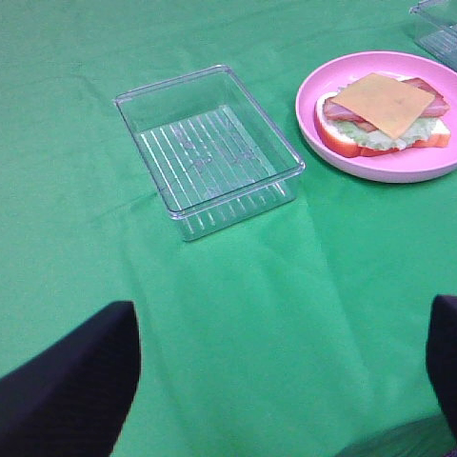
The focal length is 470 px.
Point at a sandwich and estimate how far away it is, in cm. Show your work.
Position in the image: (382, 114)
Endpoints: (314, 118), (448, 109)
Size in the image = √((448 − 314)² + (118 − 109)²) = 134 px
Real size ≈ 14.5 cm
Depth = focal length × real size / size in the image = 470 × 14.5 / 134 = 50.9 cm
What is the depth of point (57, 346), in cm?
9.3
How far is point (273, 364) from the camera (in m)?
0.363
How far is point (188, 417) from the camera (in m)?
0.339
